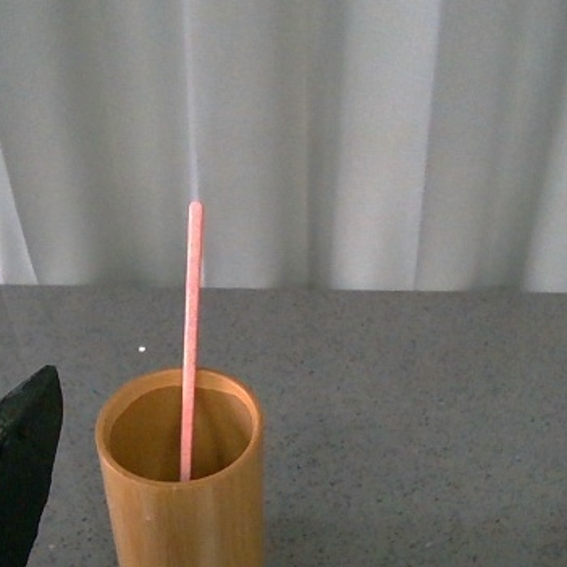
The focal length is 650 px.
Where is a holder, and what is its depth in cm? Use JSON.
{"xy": [184, 501], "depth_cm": 28.4}
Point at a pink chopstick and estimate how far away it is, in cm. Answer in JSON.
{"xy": [191, 330], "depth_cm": 33.8}
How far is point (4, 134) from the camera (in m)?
0.558
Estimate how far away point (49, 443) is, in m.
0.094
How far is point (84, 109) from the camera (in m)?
0.577
